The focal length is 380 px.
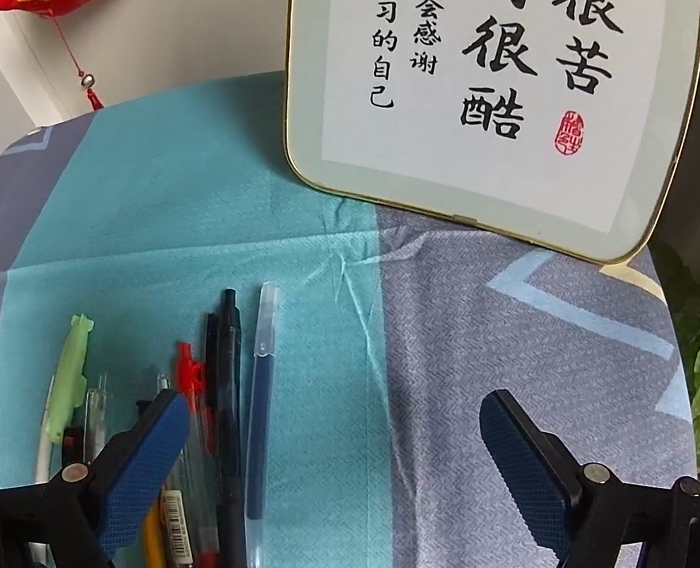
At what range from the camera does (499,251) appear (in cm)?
17.4

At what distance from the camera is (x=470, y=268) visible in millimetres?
170

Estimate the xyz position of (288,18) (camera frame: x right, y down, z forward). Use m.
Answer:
(-0.028, -0.129, 0.151)

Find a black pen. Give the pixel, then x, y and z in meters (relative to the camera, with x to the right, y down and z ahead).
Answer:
(230,420), at (-0.047, 0.054, 0.139)

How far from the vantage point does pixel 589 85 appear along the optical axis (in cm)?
12.4

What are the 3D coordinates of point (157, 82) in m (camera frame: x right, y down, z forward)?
(-0.293, -0.312, 0.474)

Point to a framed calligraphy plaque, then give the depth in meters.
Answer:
(494, 48), 0.131 meters

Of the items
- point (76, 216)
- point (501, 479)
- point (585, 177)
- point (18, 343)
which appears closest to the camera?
point (501, 479)

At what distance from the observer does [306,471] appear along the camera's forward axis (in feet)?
0.438

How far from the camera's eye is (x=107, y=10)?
350 millimetres

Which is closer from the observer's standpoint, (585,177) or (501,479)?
(501,479)

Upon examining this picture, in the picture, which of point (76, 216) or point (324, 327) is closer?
point (324, 327)

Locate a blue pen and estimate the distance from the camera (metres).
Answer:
(260, 420), 0.141 metres

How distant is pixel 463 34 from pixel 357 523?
20.1 cm

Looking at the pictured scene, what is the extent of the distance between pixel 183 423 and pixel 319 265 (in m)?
0.098

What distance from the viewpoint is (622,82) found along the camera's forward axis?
0.117 metres

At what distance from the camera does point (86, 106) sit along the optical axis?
497mm

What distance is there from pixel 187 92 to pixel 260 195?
16.5 cm

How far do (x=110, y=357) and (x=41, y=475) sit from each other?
76mm

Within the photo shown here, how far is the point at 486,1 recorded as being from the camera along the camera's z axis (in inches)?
4.74
